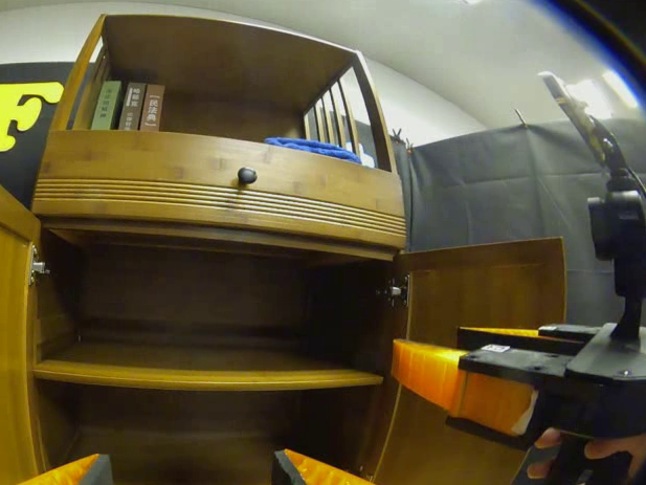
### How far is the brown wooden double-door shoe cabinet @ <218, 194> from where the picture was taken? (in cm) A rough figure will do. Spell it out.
forty-three centimetres

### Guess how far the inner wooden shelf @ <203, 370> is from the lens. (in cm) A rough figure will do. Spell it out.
forty-four centimetres

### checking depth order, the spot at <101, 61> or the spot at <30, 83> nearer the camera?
the spot at <101, 61>

